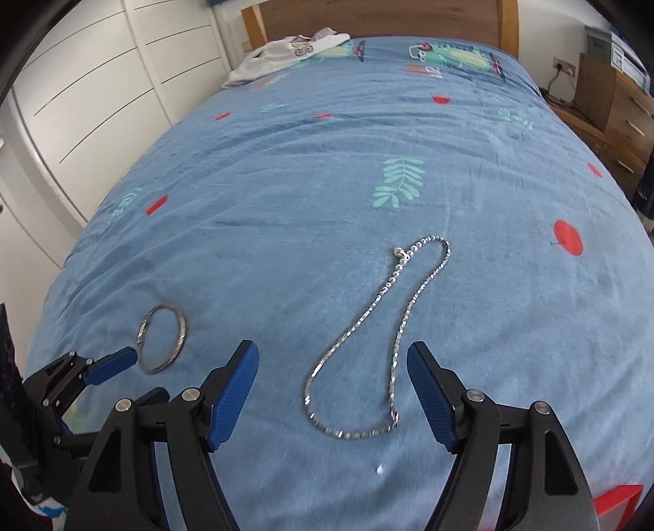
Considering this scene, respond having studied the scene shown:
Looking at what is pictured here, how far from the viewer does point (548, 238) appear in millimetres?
183

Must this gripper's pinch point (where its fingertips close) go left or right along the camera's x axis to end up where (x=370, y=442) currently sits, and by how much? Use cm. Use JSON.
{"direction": "right", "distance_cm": 2.2}

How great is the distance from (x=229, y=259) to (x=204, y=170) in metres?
0.22

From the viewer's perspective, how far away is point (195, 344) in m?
0.18

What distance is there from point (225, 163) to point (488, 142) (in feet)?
1.33

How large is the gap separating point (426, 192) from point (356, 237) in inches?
3.73

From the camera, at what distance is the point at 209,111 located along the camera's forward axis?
0.63 meters

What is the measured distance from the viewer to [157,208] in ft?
1.00

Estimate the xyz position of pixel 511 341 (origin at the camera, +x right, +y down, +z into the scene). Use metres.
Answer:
(0.128, 0.045, 0.143)

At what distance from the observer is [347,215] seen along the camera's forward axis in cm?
23.0

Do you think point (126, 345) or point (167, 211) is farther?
point (167, 211)

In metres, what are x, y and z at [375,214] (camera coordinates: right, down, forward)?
(0.039, -0.059, 0.226)

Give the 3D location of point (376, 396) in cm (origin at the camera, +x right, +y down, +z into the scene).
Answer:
(2.7, 7.3, 14.3)

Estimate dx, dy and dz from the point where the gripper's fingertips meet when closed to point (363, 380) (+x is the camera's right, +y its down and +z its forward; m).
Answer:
(0.018, 0.028, 0.021)

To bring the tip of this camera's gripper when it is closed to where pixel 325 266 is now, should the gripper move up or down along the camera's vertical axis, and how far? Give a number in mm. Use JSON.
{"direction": "up", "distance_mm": 46}

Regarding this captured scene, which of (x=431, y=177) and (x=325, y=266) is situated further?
(x=431, y=177)

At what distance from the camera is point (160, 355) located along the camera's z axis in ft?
0.60

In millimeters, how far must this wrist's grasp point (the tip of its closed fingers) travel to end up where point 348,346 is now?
37

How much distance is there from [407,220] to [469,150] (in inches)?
7.05

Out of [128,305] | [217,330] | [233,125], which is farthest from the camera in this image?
[233,125]

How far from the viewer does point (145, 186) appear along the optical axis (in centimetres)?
38.6

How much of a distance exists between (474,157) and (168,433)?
14.80 inches

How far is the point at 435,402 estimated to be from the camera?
0.250 feet

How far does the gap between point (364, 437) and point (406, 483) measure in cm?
4.1

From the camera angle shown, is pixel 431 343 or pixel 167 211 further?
pixel 167 211

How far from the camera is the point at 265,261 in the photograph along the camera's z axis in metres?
0.21

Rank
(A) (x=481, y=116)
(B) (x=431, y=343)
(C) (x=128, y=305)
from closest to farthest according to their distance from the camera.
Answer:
(B) (x=431, y=343) < (C) (x=128, y=305) < (A) (x=481, y=116)
